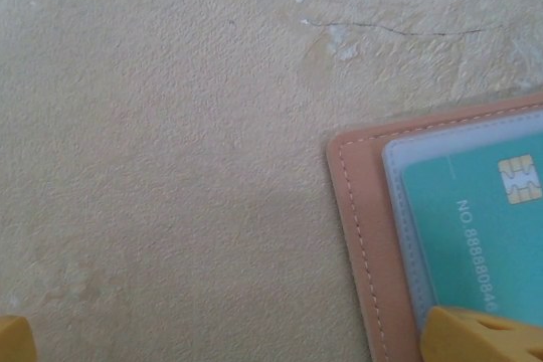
[request] Tell me how far into the scene the card near [481, 233] sits, measured from the camera. Roughly is fine.
[reply] Roughly 95 mm.
[request] Is the card near [481, 233] sitting left or right of the fingertips?
[reply] My answer: right.
[request] From what the wrist cam shows, up or down to be dead-on the card near [481, 233]?
[reply] Up from the camera's view.
